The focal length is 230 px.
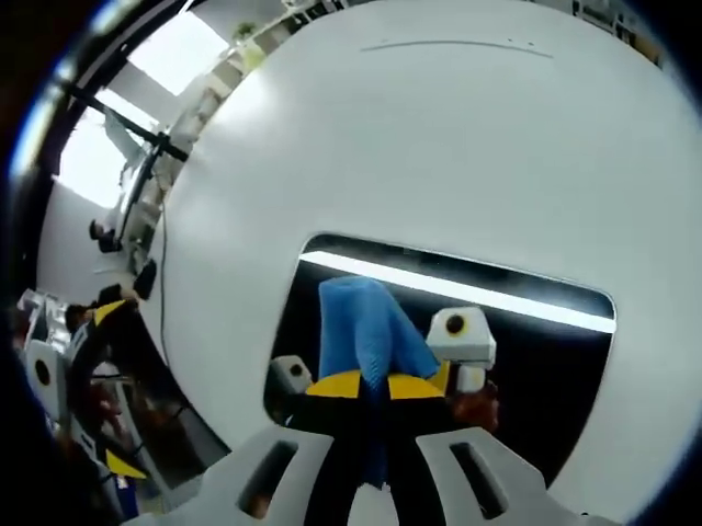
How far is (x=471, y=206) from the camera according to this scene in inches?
5.46

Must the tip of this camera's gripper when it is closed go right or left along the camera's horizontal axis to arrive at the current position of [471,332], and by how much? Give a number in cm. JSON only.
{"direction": "right", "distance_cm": 4.9}

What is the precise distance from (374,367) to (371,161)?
6.13 inches

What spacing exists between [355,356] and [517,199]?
143mm

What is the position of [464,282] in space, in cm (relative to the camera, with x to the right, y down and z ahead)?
(6.0, 0.8, 12.6)

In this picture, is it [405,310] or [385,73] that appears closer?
[405,310]

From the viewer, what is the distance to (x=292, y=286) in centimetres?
17.2

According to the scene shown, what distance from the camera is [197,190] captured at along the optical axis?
319mm

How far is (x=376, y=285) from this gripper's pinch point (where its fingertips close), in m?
0.046

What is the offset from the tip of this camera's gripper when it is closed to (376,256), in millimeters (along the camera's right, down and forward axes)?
(-2, -62, 23)

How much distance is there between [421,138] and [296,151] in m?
0.134

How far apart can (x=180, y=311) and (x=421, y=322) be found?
0.323 m

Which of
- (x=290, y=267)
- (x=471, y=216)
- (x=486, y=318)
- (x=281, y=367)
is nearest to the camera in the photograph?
(x=486, y=318)

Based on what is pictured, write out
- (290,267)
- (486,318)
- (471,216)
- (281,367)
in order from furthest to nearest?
(290,267)
(281,367)
(471,216)
(486,318)

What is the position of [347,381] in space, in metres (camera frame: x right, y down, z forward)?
(-0.006, 0.050, 0.093)

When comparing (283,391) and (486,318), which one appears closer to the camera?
(486,318)

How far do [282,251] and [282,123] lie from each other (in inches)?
7.73

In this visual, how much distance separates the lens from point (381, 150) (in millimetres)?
178

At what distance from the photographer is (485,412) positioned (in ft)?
0.323

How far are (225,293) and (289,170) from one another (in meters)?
0.145

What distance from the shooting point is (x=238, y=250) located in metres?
0.219

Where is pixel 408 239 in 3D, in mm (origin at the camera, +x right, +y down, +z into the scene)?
(31, -19, 150)

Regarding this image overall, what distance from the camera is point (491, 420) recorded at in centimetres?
9.6

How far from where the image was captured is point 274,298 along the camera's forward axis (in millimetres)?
183

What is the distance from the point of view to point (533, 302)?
0.347 feet

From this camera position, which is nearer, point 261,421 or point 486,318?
point 486,318

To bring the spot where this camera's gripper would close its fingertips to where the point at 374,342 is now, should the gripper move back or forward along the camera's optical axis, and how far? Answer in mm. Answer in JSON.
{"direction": "back", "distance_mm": 19}
